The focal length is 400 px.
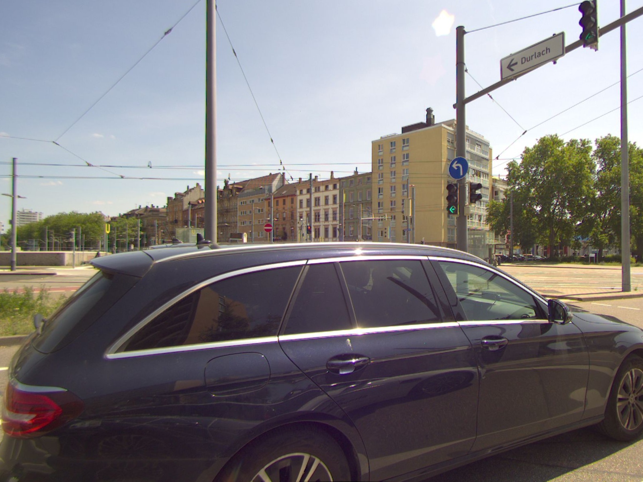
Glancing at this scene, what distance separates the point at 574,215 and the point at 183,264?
3151 inches

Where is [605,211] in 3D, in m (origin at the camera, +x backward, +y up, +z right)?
(-62.04, 4.57, 46.54)

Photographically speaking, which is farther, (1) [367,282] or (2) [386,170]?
(2) [386,170]

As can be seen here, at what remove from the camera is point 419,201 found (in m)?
69.5

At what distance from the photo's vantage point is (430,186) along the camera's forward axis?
6795cm

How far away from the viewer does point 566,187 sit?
189ft

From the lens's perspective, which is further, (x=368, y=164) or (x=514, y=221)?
(x=368, y=164)

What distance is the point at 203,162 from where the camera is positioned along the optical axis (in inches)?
358

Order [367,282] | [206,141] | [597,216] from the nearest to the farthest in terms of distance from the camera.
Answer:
[367,282] → [206,141] → [597,216]

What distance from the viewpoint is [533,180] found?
6279cm

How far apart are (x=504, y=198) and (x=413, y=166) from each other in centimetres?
1683

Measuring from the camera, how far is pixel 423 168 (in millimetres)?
69095

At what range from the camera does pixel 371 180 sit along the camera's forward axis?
77.9 m

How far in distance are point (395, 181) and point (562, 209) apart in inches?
1125

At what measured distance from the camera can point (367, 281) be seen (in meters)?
3.32

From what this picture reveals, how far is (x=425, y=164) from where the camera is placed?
225 feet

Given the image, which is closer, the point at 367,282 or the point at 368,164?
the point at 367,282

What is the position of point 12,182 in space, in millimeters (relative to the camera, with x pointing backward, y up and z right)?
(-27360, 3673, -20158)

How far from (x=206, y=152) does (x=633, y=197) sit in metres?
68.7

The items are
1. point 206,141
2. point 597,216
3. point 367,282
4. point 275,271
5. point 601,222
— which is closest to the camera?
point 275,271

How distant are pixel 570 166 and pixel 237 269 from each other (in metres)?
64.6

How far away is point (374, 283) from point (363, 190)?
77278mm

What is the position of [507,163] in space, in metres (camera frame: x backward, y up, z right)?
(-67.61, 13.01, 32.72)
